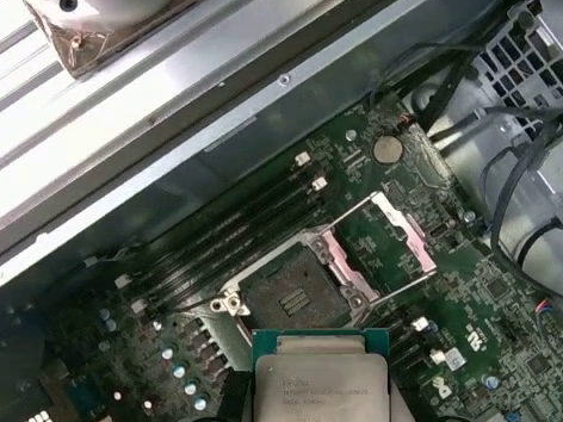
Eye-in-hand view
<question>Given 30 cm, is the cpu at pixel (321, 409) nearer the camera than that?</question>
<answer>yes</answer>
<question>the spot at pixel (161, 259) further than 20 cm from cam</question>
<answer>yes</answer>
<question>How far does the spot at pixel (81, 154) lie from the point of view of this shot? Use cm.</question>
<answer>roughly 37.1 cm</answer>
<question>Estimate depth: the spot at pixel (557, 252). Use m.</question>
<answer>roughly 0.337 m</answer>
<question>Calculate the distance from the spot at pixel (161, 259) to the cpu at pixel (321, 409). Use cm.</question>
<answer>roughly 21.0 cm</answer>
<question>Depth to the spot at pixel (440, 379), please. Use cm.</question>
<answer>roughly 32.2 cm</answer>
